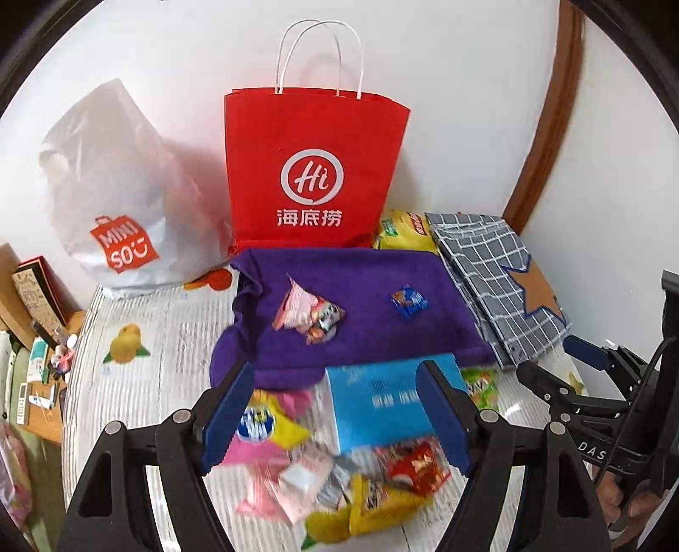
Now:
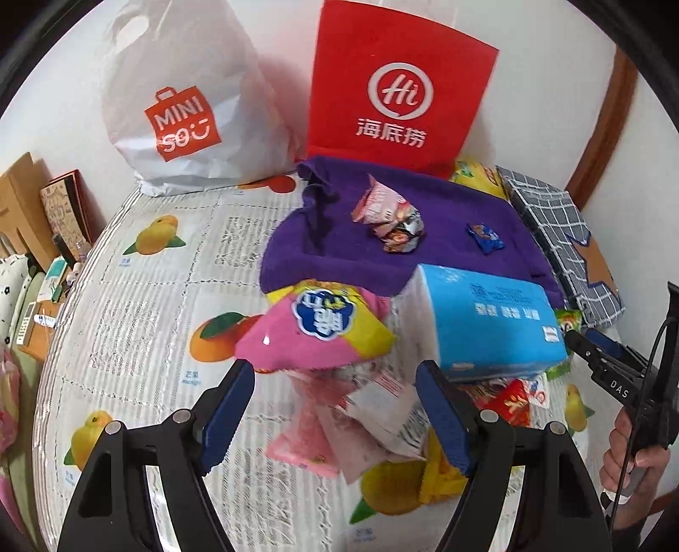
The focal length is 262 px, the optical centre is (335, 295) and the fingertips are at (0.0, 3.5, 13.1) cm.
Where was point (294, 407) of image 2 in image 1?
[249, 481]
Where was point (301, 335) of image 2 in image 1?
[240, 442]
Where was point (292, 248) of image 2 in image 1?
[230, 361]
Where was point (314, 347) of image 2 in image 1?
[250, 450]
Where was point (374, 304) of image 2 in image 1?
[292, 405]
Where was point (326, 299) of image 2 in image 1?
[254, 413]
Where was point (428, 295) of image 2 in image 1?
[331, 397]
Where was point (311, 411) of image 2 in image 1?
[259, 483]
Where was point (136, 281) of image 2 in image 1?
[119, 389]
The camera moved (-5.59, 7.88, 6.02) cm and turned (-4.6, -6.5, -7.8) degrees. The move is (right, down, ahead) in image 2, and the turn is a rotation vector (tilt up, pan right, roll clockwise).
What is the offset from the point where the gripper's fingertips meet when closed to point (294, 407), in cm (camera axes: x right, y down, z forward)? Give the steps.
Match in image 1: (249, 481)
Lens distortion: too large to triangulate
Depth by eye ≈ 17.6 cm
Right of the camera ≈ -2.9 cm
Down from the camera ≈ 8.2 cm
From the fingertips = (right, down, depth) - fingertips = (-2.9, 8.2, 17.6) - (0.0, 3.5, 13.1) = (-2.9, 4.7, 4.5) cm
Between the fingers? no
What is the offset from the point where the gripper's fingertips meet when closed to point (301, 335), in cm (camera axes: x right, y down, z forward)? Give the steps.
Match in image 1: (240, 442)
Lens distortion: too large to triangulate
Depth by eye ≈ 15.2 cm
Right of the camera = (x - centre x) · depth / focal length = (301 - 335) · 15.2 / 262 = -2.0 cm
Down from the camera = (y - centre y) · depth / focal length = (335 - 295) · 15.2 / 262 = 2.3 cm
From the fingertips = (right, down, depth) - fingertips = (-2.0, 2.3, 15.2) - (0.0, 3.5, 13.1) = (-2.0, -1.2, 2.1) cm
Between the fingers? no
